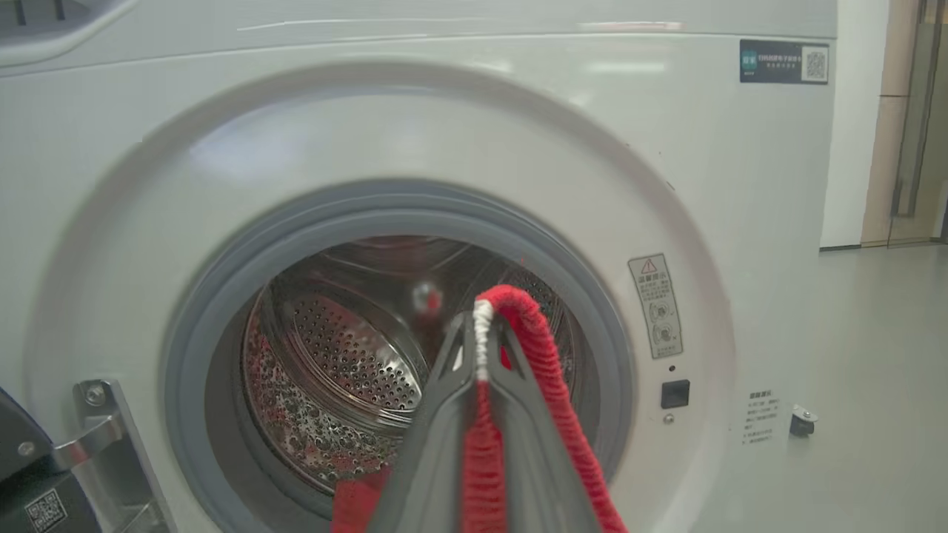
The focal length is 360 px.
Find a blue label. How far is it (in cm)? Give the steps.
Position in the image: (783, 61)
Edges: (783, 84), (784, 41)
Apparent span = √((784 − 783)² + (84 − 41)²) = 43 px
Physical span ≈ 2.4 cm
Distance = focal length × physical span / apparent span = 360 × 2.4 / 43 = 20.1 cm
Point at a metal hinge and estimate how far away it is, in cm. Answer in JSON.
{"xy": [95, 436], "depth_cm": 21.5}
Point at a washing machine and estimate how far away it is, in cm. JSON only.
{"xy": [666, 149], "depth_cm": 21.0}
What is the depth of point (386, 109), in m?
0.19
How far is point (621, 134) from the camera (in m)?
0.21
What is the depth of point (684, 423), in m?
0.27
